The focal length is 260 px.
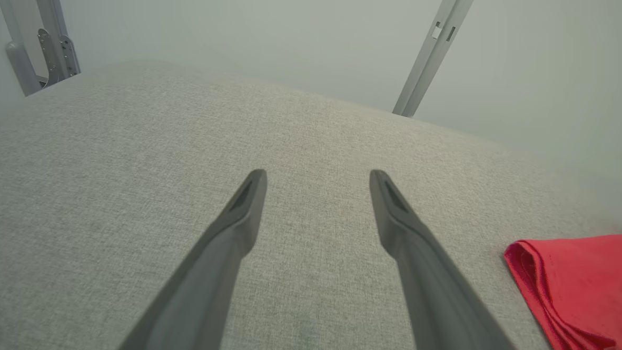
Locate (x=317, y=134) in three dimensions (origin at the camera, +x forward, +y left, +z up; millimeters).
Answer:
(301, -7, 48)

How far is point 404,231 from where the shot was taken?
0.264 ft

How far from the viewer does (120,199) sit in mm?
185

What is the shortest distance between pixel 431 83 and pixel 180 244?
2.223ft

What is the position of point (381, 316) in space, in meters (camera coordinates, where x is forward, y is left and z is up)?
(0.169, -0.045, -0.092)

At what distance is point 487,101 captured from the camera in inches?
25.97

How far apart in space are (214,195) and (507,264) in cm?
25.2

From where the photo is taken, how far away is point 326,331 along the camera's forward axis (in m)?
0.156

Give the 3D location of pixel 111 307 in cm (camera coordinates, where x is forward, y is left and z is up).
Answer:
(13.9, 11.0, -7.4)

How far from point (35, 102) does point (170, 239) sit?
0.230m

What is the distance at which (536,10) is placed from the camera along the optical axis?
517 millimetres

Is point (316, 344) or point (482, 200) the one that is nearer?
point (316, 344)

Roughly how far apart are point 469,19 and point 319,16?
33.4 cm

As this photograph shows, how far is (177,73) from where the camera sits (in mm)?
344

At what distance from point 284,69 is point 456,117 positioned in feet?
1.595

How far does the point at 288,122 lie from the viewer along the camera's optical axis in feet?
1.010

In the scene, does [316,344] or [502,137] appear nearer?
[316,344]

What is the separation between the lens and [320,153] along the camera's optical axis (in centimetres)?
27.4

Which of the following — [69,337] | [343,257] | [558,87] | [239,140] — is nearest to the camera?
[69,337]

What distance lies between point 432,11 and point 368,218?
0.560 meters

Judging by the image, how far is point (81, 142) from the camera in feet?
0.708

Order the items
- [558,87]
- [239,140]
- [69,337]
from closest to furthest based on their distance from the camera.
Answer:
[69,337]
[239,140]
[558,87]

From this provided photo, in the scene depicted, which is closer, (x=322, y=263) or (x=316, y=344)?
(x=316, y=344)
